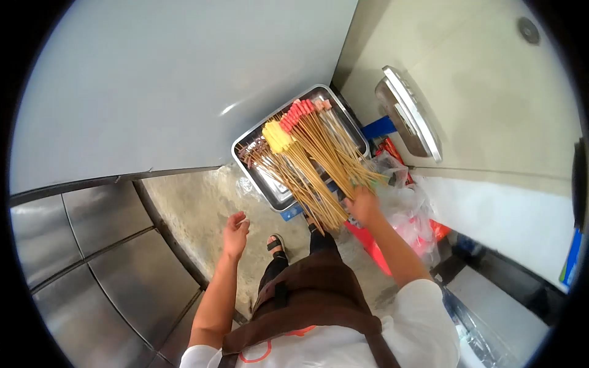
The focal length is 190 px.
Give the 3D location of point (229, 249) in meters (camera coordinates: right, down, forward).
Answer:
(-0.157, 0.146, 0.394)

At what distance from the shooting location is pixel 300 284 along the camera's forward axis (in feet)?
1.492

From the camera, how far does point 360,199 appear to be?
1.635ft

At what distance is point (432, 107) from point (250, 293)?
1566 millimetres

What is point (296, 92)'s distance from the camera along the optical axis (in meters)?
0.619

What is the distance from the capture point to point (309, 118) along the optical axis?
0.518m

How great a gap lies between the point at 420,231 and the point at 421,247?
11.9 centimetres

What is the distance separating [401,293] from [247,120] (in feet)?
2.479

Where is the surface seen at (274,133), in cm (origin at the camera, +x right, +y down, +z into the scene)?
(-7.2, -15.5, 55.3)

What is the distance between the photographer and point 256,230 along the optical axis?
4.171 feet

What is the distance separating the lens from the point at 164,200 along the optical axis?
119.7 centimetres

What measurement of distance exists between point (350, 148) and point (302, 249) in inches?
35.53

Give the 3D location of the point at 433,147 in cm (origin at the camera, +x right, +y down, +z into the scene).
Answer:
(28.6, -8.0, 32.2)

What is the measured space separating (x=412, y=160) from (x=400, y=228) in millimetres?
309

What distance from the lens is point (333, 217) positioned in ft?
1.918

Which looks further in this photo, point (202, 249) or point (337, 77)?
point (202, 249)

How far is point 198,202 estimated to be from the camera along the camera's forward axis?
1.212 m

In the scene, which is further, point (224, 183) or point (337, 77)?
point (224, 183)

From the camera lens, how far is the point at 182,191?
1193 mm

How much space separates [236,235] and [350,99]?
89.9cm
